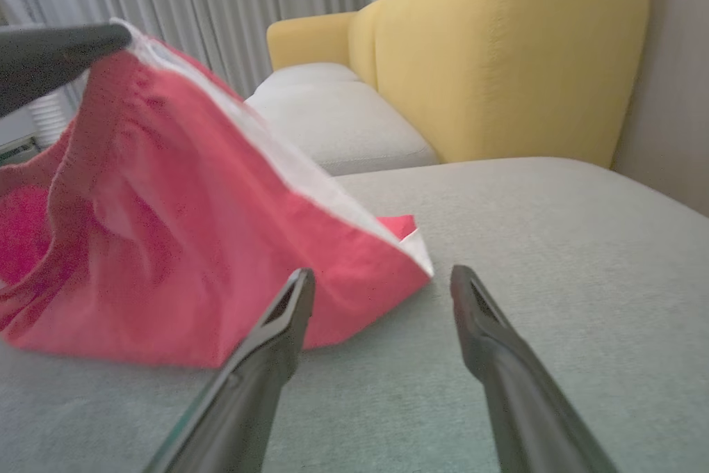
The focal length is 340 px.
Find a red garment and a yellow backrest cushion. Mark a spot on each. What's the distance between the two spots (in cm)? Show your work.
Red garment: at (145, 231), depth ≈ 18.7 cm
Yellow backrest cushion: at (510, 46), depth ≈ 53.8 cm
Offset across the image ≈ 46.4 cm
Depth offset = 53.8 - 18.7 = 35.1 cm
Straight-line distance = sqrt(offset across the image^2 + depth offset^2) = sqrt(46.4^2 + 35.1^2) = 58.2 cm
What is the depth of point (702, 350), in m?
0.20
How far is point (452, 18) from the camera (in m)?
0.63
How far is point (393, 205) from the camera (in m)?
0.36
